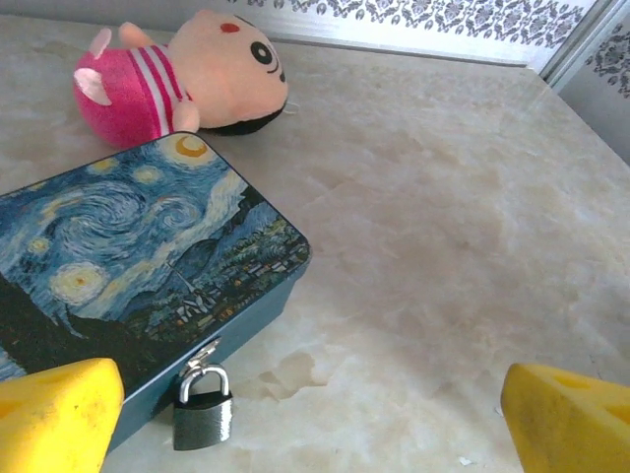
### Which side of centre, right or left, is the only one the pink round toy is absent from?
right

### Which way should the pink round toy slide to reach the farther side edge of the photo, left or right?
right

